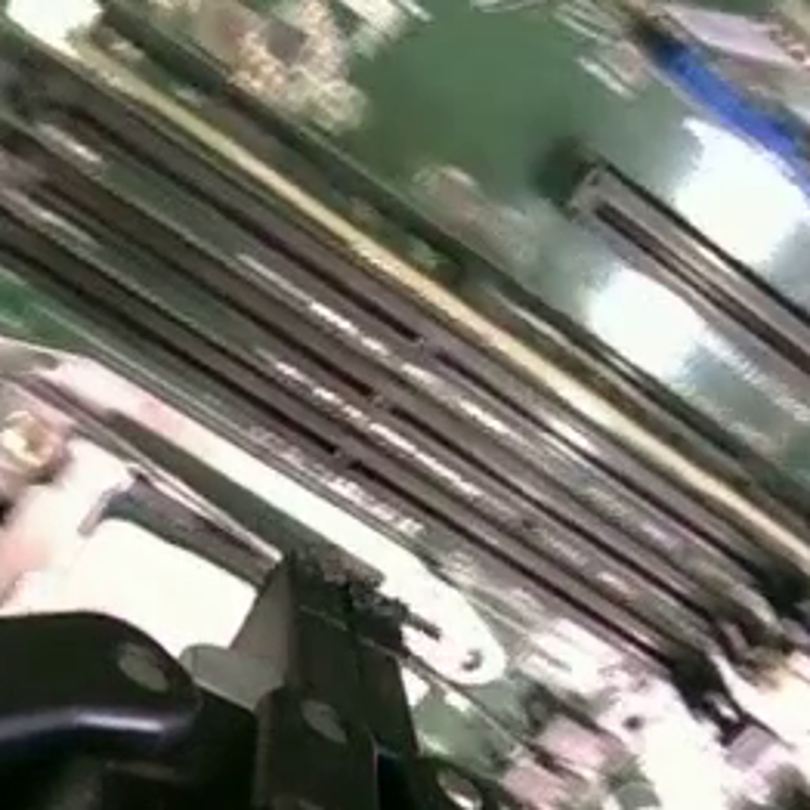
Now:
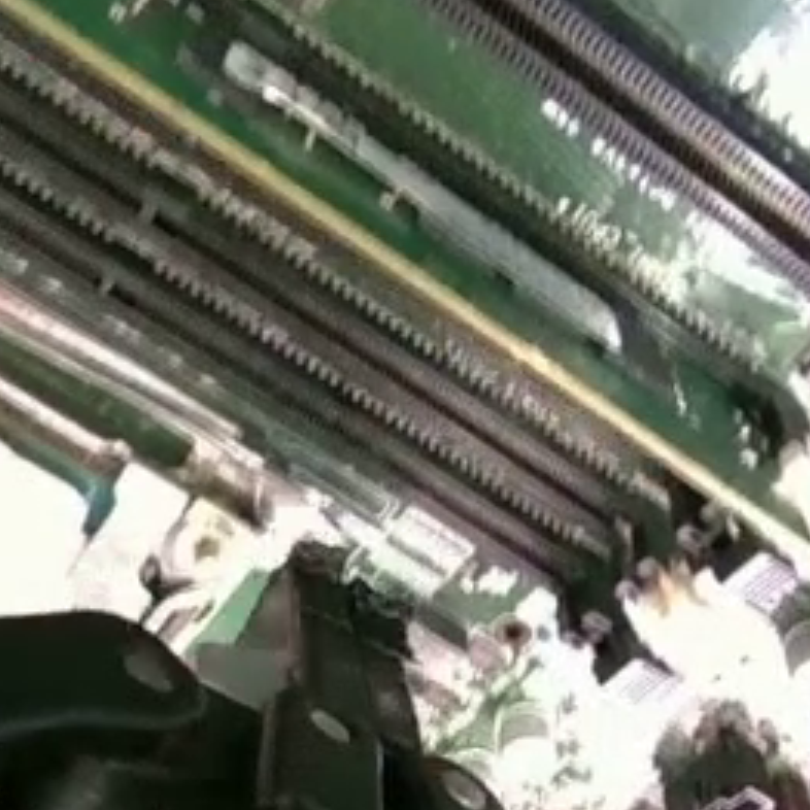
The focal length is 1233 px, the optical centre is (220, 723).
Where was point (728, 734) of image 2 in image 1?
[800, 796]
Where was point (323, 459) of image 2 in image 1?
[494, 587]
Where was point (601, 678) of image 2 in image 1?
[724, 746]
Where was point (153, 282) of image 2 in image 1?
[372, 452]
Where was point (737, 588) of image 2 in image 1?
out of view
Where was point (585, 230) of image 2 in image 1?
[701, 405]
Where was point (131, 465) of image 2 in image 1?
hidden
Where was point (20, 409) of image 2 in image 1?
[255, 554]
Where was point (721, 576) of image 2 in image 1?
out of view
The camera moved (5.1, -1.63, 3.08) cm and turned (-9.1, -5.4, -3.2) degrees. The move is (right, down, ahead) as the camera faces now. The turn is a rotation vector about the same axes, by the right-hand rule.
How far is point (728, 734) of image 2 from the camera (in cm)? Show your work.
Same point in image 1: (800, 796)
Lens distortion: small
With the camera's turn undone = (800, 796) rotated by (9.1, 5.4, 3.2) degrees = (950, 636)
Parallax in x = 950 - 728 = 222 px
Pixels from centre = 950 - 220 = 730 px
Depth = (focal length × move right - pixels from centre × move ahead) / parallax = (1233 × 5.1 - 730 × 3.08) / 222 = (6288.3 - 2248.4) / 222 = 4039.9 / 222 = 18.2 cm
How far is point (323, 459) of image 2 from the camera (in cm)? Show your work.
Same point in image 1: (494, 587)
Lens distortion: small
With the camera's turn undone = (494, 587) rotated by (9.1, 5.4, 3.2) degrees = (643, 397)
Parallax in x = 643 - 323 = 320 px
Pixels from centre = 643 - 220 = 423 px
Depth = (focal length × move right - pixels from centre × move ahead) / parallax = (1233 × 5.1 - 423 × 3.08) / 320 = (6288.3 - 1302.84) / 320 = 4985.46 / 320 = 15.6 cm
